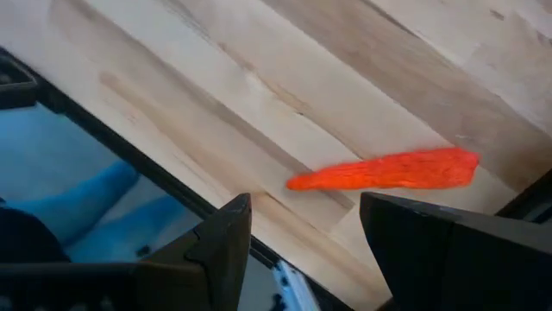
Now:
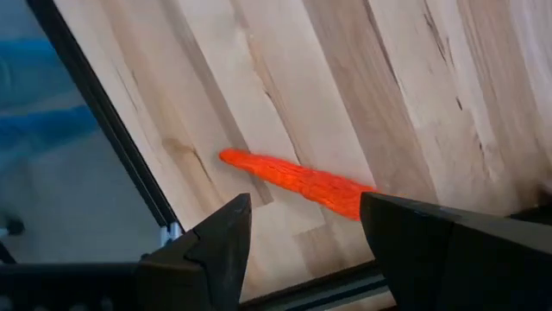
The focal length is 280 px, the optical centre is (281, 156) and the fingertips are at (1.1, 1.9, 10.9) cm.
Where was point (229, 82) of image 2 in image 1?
[264, 121]
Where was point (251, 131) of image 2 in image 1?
[303, 153]
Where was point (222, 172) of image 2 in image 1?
[296, 199]
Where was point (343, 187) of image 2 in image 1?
[415, 161]
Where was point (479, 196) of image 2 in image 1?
out of view
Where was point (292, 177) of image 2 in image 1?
[360, 175]
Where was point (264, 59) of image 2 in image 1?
[282, 86]
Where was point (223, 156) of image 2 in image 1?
[291, 186]
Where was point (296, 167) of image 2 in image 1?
[359, 164]
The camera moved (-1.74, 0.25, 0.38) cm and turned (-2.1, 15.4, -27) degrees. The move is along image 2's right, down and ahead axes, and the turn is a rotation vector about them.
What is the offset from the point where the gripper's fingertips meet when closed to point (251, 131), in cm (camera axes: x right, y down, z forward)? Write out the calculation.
Match in image 1: (303, 153)
Lens distortion: small
Corrected for the turn = (303, 153) rotated by (2.1, -15.4, 27) degrees = (231, 136)
Parallax in x = 231 - 251 = -20 px
Pixels from centre = 231 - 281 = -50 px
Depth = (focal length * move right - pixels from centre * move ahead) / parallax = (280 * (-1.74) - (-50) * 0.38) / (-20) = (-487.2 - (-19)) / (-20) = -468.2 / (-20) = 23.4 cm
Right of the camera = (x - centre x) * depth / focal length = (251 - 281) * 23.4 / 280 = -2.5 cm
Down from the camera = (y - centre y) * depth / focal length = (131 - 156) * 23.4 / 280 = -2.1 cm
Offset = (right, down, depth) - fingertips = (-2.5, -2.1, 23.4) - (1.1, 1.9, 10.9) = (-3.6, -4.0, 12.5) cm
Would closing now pinch that exact spot? no
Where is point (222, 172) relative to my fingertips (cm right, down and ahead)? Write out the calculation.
Match in image 1: (296, 199)
Lens distortion: small
Corrected for the turn = (296, 199) rotated by (2.1, -15.4, 27) degrees = (203, 174)
Parallax in x = 203 - 222 = -19 px
Pixels from centre = 203 - 281 = -78 px
Depth = (focal length * move right - pixels from centre * move ahead) / parallax = (280 * (-1.74) - (-78) * 0.38) / (-19) = (-487.2 - (-29.64)) / (-19) = -457.56 / (-19) = 24.1 cm
Right of the camera = (x - centre x) * depth / focal length = (222 - 281) * 24.1 / 280 = -5.1 cm
Down from the camera = (y - centre y) * depth / focal length = (172 - 156) * 24.1 / 280 = 1.4 cm
Offset = (right, down, depth) - fingertips = (-5.1, 1.4, 24.1) - (1.1, 1.9, 10.9) = (-6.2, -0.5, 13.2) cm
Would closing now pinch that exact spot? no
